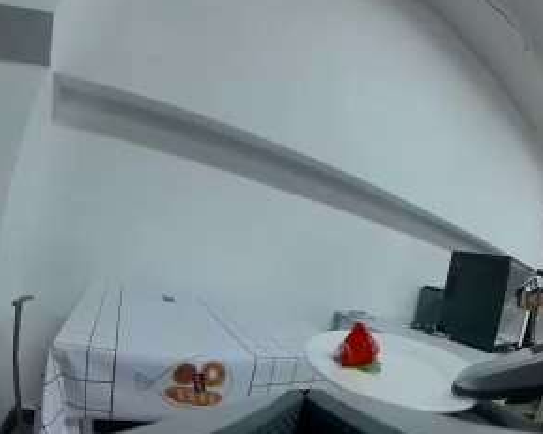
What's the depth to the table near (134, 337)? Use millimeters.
It's 561 mm away.
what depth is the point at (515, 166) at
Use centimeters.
The point at (515, 166) sits about 237.6 cm away.
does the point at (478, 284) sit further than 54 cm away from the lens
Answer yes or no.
Yes
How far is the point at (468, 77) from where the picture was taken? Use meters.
I'd say 2.017 m.
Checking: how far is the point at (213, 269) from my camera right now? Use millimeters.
1242 mm or so.
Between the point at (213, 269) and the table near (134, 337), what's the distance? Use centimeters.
roughly 68.3 cm
